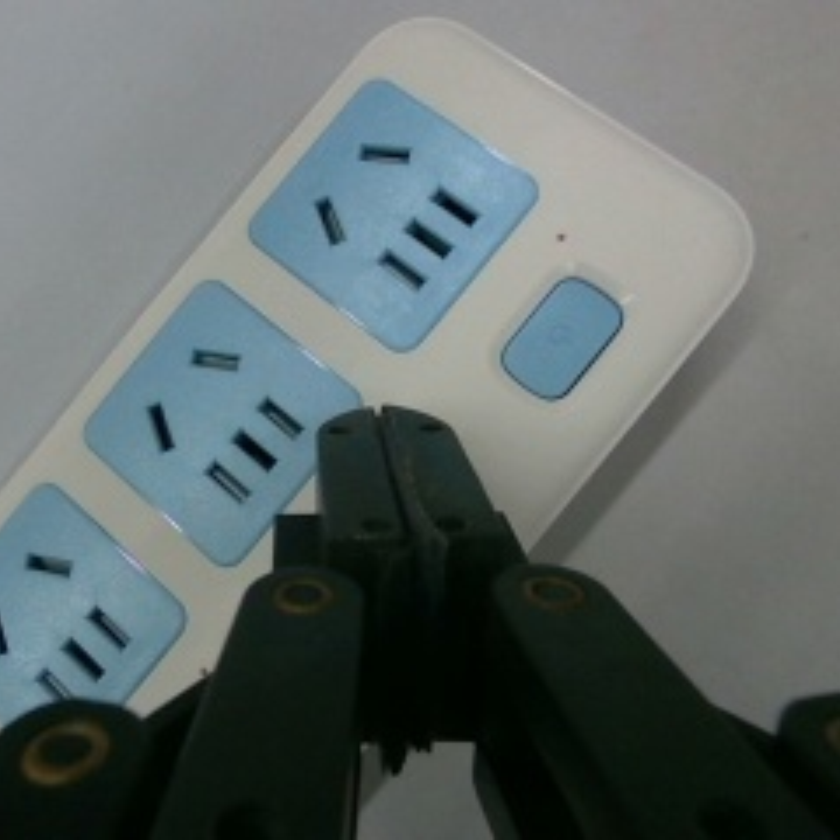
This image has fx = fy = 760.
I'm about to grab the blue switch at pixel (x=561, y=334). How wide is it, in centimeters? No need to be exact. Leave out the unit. 1
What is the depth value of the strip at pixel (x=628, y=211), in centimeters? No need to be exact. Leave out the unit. 11
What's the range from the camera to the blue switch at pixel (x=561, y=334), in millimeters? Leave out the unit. 113
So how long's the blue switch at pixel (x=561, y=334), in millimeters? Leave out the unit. 18
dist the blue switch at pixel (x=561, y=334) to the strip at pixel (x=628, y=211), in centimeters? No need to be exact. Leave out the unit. 2
